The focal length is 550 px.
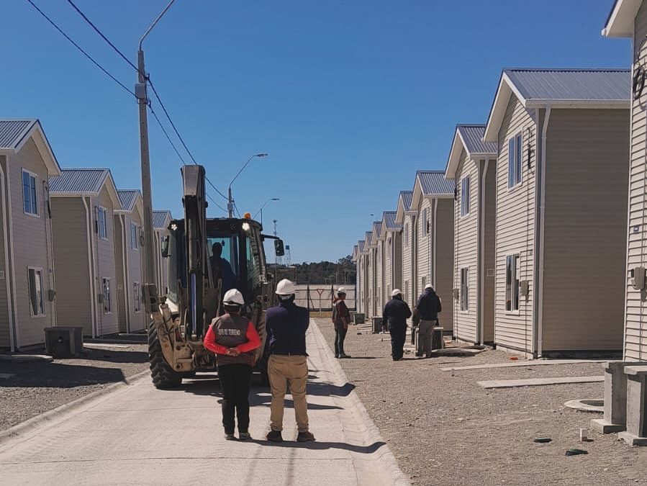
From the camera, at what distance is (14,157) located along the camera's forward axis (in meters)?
17.0

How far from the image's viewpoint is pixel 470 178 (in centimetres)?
1905

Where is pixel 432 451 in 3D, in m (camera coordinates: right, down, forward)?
(1.14, 2.18, 5.80)

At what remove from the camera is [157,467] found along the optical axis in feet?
17.5

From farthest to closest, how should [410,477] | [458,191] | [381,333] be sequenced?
1. [381,333]
2. [458,191]
3. [410,477]

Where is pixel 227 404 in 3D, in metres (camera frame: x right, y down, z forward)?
(-1.09, 1.84, 6.33)

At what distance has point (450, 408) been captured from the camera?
312 inches

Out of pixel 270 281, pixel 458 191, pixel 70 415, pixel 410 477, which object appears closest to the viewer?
pixel 410 477

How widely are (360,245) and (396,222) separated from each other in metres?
20.8

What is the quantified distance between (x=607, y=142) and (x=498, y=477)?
35.4ft

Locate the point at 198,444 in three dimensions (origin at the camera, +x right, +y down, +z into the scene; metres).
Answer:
(-1.39, 2.24, 6.16)

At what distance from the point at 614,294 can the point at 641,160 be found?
4831 millimetres

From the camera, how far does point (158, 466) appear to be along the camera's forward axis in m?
5.38

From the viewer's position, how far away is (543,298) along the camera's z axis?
13.4 m

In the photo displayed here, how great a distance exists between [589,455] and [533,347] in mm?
8577

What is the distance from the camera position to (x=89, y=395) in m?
9.70

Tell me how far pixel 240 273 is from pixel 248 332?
3.80 m

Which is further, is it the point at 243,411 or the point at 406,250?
the point at 406,250

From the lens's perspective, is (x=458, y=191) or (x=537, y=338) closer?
(x=537, y=338)

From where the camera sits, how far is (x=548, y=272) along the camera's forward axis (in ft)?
43.8

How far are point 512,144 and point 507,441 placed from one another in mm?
10976

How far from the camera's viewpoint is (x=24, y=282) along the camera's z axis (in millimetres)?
17141

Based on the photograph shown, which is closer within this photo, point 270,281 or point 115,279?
point 270,281
